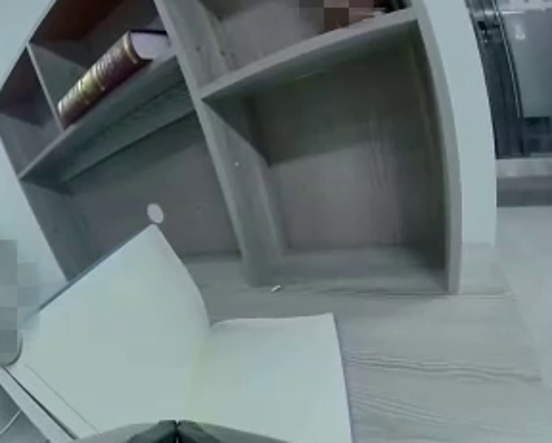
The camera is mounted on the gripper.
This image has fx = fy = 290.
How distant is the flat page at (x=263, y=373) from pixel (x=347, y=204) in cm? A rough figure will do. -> 30 centimeters
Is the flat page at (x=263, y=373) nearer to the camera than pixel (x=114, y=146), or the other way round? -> the flat page at (x=263, y=373)
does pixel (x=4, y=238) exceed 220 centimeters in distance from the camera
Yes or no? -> no
